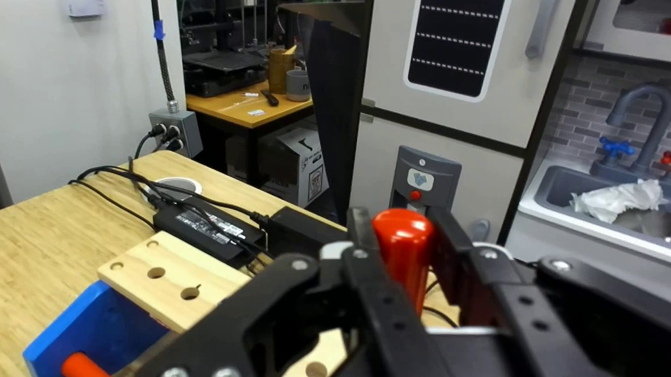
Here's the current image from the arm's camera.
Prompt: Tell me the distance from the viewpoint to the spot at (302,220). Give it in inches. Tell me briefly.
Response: Depth: 21 inches.

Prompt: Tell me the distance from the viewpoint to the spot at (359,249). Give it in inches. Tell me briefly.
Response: Depth: 5 inches.

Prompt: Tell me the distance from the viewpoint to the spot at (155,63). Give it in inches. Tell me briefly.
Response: Depth: 46 inches.

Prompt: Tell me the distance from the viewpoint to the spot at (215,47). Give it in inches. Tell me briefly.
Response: Depth: 64 inches.

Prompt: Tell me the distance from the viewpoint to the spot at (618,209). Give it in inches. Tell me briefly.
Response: Depth: 26 inches.

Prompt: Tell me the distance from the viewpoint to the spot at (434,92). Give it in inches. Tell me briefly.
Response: Depth: 25 inches.

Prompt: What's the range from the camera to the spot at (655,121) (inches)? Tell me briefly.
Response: Depth: 28 inches.

